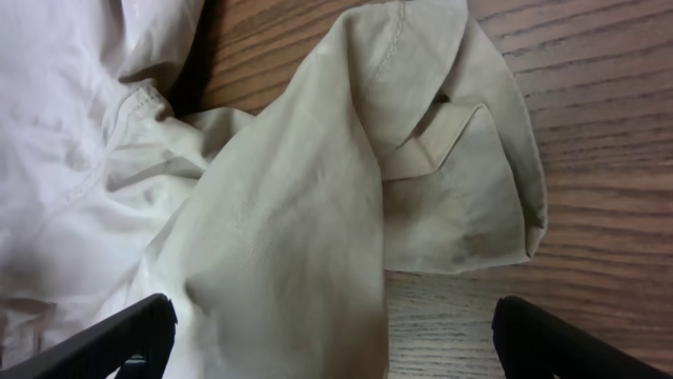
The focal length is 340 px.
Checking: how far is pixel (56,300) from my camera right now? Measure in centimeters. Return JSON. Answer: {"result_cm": 29.1}
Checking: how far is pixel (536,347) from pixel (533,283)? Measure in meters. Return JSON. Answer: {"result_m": 0.101}
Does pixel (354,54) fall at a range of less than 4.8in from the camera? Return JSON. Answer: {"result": false}
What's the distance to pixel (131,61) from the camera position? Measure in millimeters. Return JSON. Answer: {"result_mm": 178}
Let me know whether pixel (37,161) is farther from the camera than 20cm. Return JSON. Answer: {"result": true}
